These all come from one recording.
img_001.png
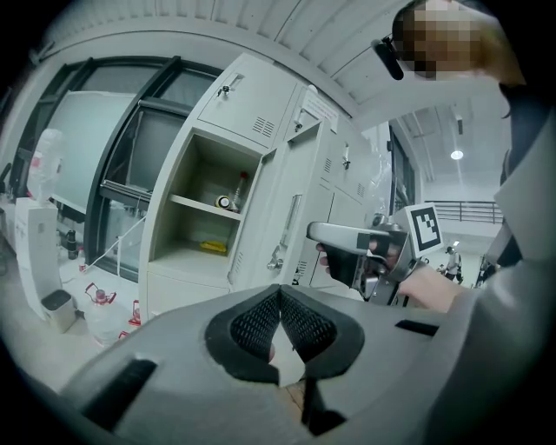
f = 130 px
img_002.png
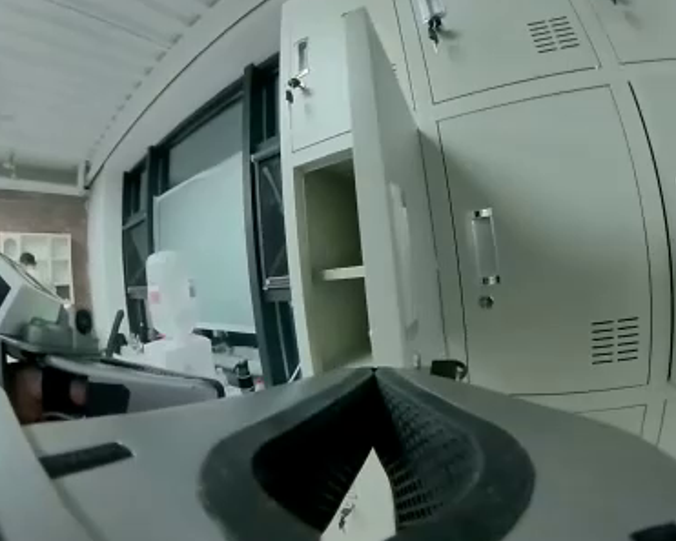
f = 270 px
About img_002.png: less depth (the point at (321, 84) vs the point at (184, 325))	the point at (321, 84)
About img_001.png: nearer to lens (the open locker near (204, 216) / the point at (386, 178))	the open locker near (204, 216)
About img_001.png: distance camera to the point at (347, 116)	128 cm
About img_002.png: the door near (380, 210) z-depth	16 cm
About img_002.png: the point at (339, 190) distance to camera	67 cm
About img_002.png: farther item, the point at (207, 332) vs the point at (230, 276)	the point at (207, 332)
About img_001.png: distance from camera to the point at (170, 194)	33 cm
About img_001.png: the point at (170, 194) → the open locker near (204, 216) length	38 cm
